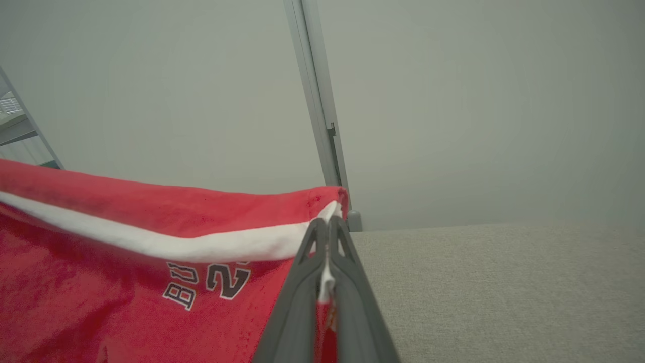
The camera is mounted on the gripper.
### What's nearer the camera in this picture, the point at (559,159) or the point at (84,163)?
the point at (559,159)

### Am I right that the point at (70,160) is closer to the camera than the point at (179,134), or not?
no

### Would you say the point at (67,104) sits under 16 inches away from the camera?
no

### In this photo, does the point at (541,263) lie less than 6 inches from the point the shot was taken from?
no

